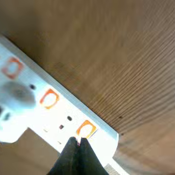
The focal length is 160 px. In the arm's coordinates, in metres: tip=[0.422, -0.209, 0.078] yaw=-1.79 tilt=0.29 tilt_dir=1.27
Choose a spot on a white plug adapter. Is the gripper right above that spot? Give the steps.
White plug adapter: at (10, 95)
Where the gripper would land: (104, 85)
Offset right in the image ≈ -0.082 m
Offset up in the image ≈ 0.001 m
Image right, in the arm's axes = (cos(yaw), sin(yaw)) = (cos(-1.79), sin(-1.79)) = (-0.217, -0.976)
Image up, in the arm's axes = (-sin(yaw), cos(yaw)) = (0.976, -0.217)
Move = offset right × image right + offset up × image up = -0.082 × (-0.217, -0.976) + 0.001 × (0.976, -0.217) = (0.019, 0.080) m
New position = tip + move = (0.422, -0.209) + (0.019, 0.080) = (0.441, -0.129) m
Distance to move = √(0.019² + 0.080²) = 0.082 m
Lined up (within 0.02 m)? 0.082 ≥ 0.02, so no
